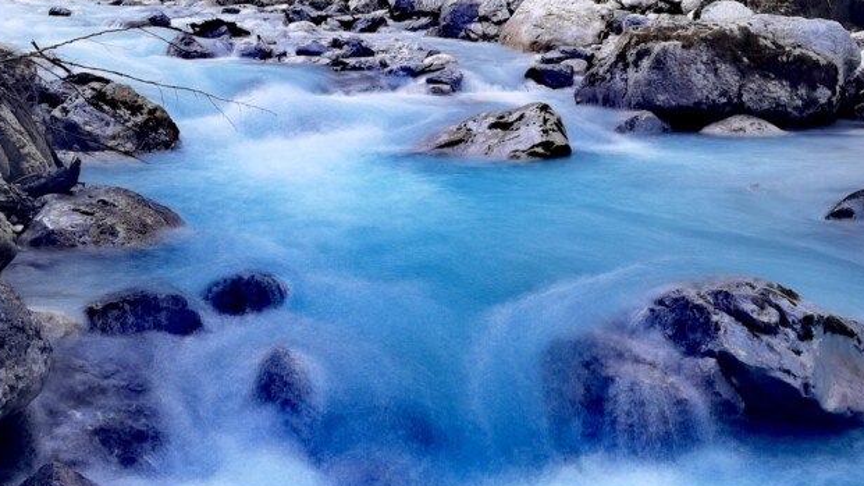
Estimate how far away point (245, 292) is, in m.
4.953
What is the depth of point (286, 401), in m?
4.246
